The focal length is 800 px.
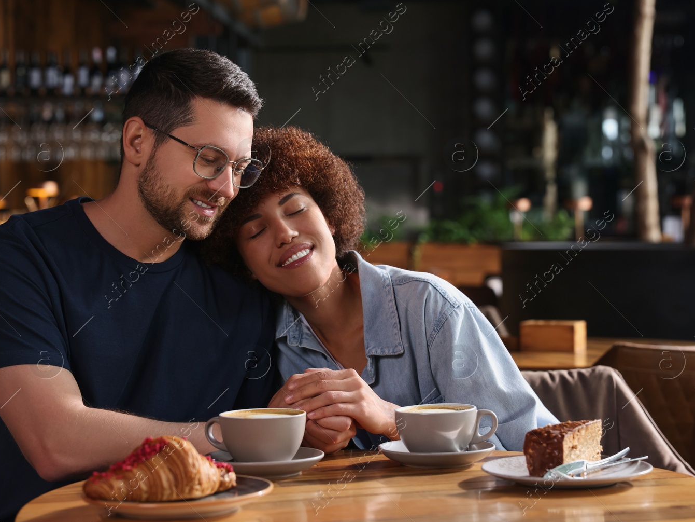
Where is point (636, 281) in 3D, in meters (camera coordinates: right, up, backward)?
(1.42, -0.10, -3.90)

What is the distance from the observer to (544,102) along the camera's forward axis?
10376 mm

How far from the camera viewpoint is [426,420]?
117 cm

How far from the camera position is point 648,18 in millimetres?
4852

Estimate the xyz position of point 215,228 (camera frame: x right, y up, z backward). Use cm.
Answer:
(-29, 7, -174)

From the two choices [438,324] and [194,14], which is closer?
[438,324]

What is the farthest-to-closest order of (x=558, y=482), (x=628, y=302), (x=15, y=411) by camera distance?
(x=628, y=302) → (x=15, y=411) → (x=558, y=482)

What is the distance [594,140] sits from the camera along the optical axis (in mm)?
10596

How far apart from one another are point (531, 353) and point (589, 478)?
174 centimetres

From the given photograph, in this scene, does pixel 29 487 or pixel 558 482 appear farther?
pixel 29 487

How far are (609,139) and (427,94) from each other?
2.59 m

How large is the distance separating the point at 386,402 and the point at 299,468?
0.30 meters

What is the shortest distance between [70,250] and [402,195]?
33.1 feet

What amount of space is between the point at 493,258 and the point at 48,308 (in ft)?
22.1

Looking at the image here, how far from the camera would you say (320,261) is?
167cm

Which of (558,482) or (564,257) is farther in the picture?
(564,257)

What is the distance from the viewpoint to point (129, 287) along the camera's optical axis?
5.20ft

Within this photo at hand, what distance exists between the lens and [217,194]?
1589mm

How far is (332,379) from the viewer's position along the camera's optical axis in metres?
1.35

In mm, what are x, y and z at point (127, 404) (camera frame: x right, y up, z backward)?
(-429, -279, -1557)

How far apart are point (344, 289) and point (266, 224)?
0.25m

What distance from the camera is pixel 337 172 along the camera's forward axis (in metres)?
1.95

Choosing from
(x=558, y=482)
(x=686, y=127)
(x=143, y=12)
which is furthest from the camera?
(x=686, y=127)
